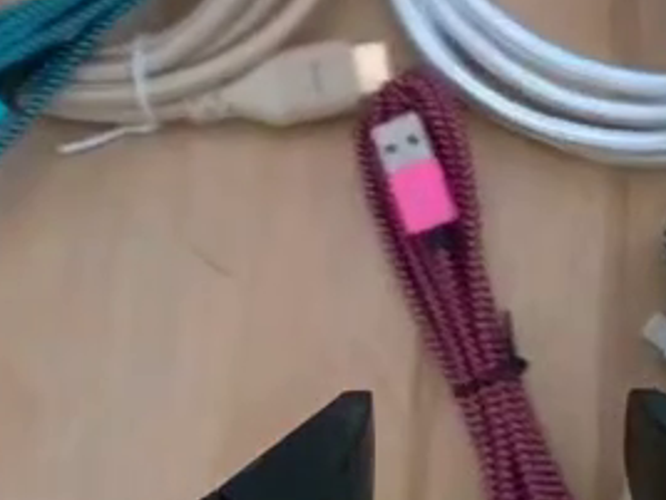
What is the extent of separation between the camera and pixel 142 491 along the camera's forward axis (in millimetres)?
206

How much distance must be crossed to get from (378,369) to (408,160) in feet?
0.177

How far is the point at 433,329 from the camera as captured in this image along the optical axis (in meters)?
0.200

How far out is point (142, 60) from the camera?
0.215m

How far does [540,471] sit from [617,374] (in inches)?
1.39

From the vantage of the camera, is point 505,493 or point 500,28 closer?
point 505,493

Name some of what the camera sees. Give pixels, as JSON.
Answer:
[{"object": "pink braided USB cable", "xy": [465, 329]}]

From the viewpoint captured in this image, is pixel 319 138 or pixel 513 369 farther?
pixel 319 138

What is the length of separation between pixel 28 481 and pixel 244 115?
109 mm

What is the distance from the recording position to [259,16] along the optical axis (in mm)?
216

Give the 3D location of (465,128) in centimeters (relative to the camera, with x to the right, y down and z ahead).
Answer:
(3.7, -3.4, 22.3)

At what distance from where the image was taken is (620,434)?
19.7 cm

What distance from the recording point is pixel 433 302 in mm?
200

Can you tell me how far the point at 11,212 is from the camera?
0.750ft

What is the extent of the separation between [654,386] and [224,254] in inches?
4.66

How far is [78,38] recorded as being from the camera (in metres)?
0.211

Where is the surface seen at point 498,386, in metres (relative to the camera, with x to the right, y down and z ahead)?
(0.040, 0.033, 0.191)
